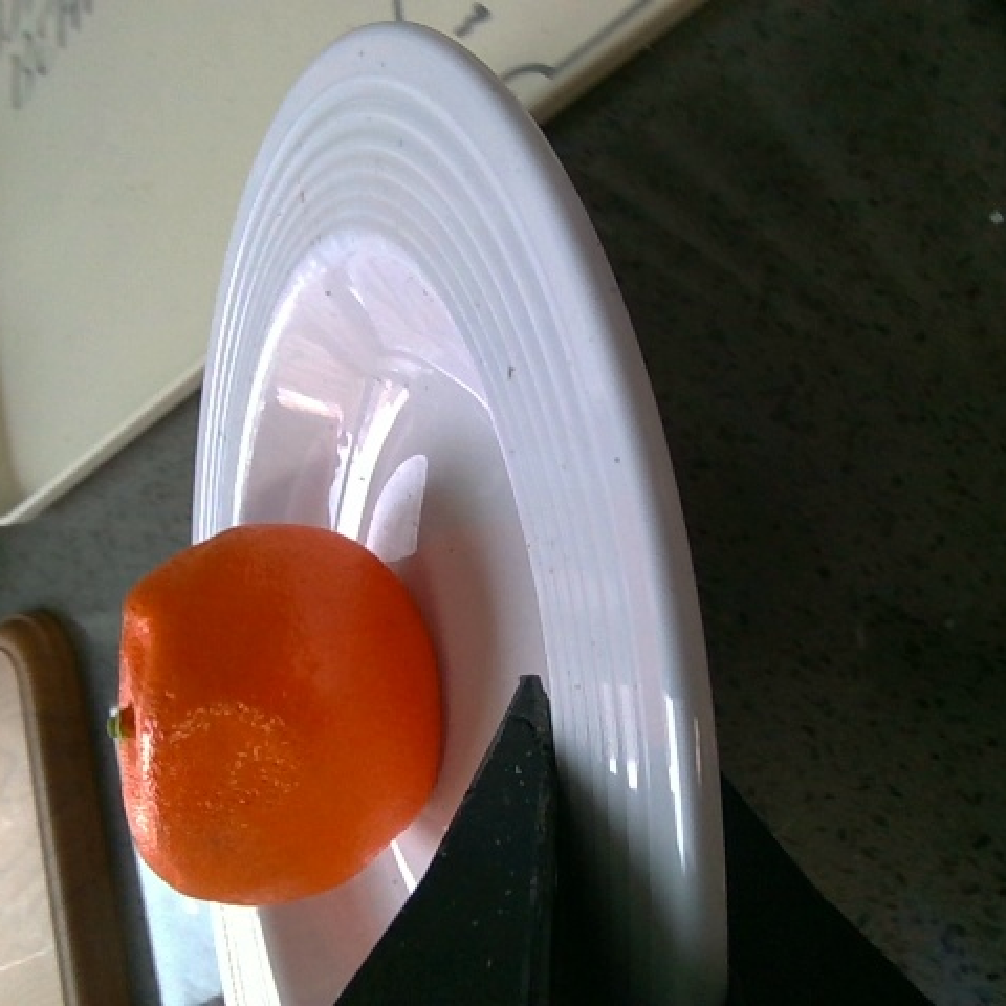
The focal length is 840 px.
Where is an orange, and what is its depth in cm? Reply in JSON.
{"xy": [277, 722], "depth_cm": 13.7}
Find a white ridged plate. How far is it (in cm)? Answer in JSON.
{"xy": [426, 378], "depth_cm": 15.6}
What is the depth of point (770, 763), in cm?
16.3
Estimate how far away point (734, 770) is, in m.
0.167
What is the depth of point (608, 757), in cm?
7.2
